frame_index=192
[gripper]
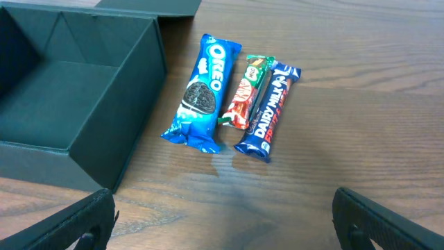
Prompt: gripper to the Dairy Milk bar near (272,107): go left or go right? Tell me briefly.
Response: I'd say right.

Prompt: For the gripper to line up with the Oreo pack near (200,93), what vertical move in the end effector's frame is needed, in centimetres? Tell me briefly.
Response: That's 0.2 cm up, gripper frame.

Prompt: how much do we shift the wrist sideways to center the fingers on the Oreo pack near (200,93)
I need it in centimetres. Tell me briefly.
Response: It comes to 2.2 cm left.

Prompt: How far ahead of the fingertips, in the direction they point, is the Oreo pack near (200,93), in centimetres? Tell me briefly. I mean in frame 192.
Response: Approx. 15.4 cm.

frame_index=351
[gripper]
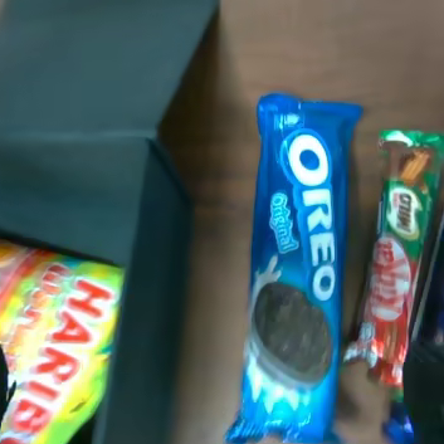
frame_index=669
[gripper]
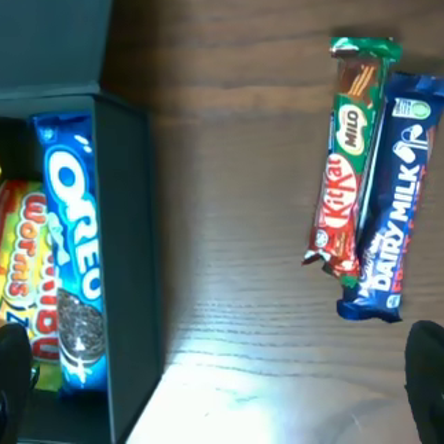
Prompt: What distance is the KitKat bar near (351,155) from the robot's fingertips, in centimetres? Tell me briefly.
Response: The fingertips are 17.9 cm from the KitKat bar near (351,155).

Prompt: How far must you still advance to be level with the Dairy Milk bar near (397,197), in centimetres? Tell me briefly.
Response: Something like 15.2 cm.

